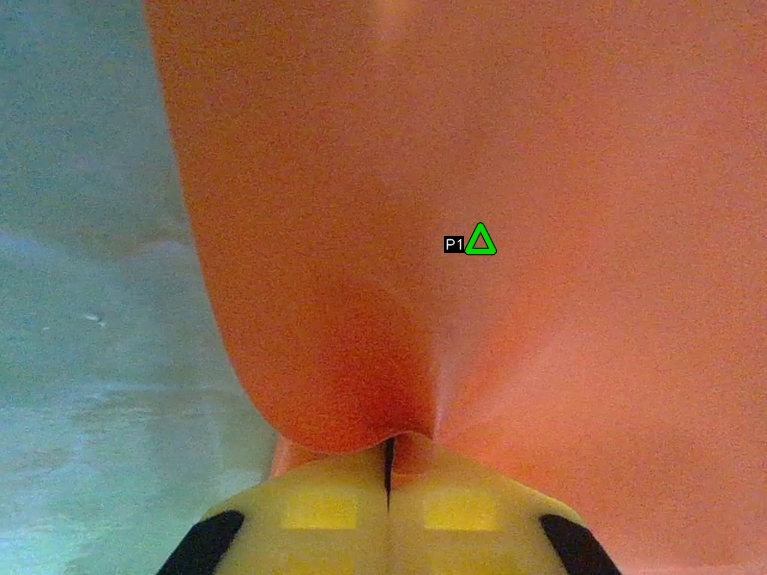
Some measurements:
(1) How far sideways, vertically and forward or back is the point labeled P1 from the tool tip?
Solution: Right by 1.4 centimetres, up by 4.2 centimetres and forward by 0.2 centimetres.
